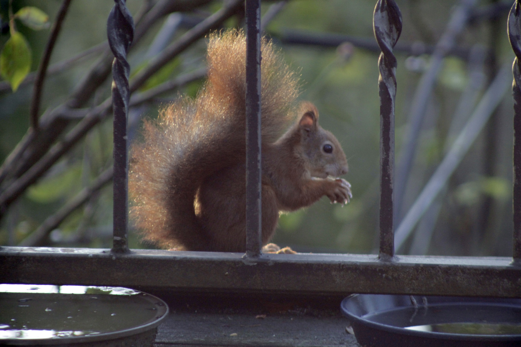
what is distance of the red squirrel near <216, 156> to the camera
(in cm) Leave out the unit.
68.8
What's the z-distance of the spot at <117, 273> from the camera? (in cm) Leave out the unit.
56.4
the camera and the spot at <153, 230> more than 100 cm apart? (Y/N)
N
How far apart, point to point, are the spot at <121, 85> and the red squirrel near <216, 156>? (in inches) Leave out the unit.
6.0
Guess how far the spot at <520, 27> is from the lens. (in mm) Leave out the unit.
564
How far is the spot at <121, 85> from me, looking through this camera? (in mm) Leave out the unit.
558
